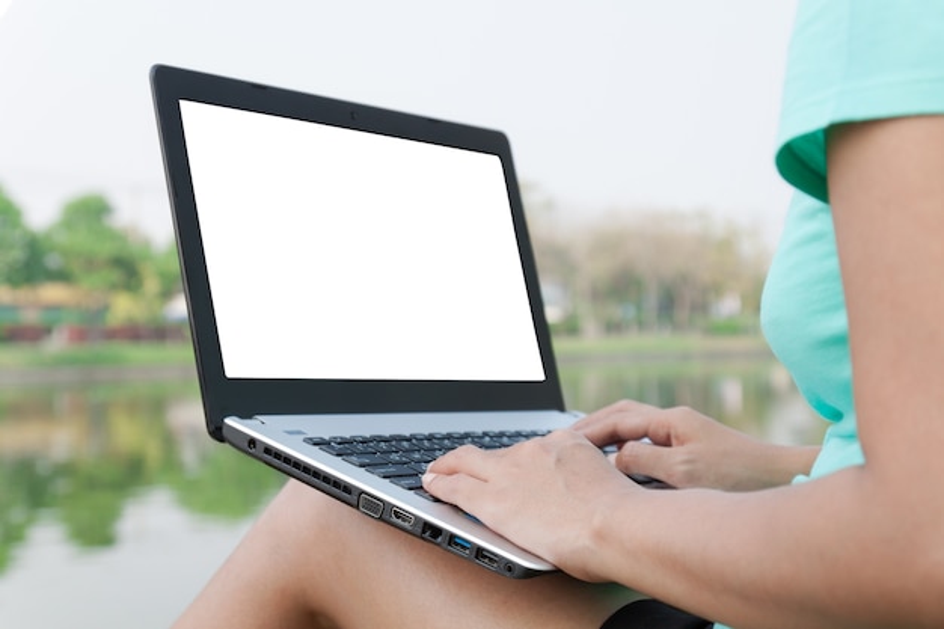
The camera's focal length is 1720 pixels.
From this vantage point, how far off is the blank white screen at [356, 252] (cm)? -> Looks like 124.9 cm.
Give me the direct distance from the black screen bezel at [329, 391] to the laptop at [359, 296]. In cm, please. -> Just about 8.4 cm.
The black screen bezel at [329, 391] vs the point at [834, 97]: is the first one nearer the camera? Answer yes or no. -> no
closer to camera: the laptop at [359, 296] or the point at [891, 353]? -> The point at [891, 353] is in front.
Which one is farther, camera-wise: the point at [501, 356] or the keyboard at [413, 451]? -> It would be the point at [501, 356].
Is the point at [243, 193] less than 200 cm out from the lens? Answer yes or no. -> yes
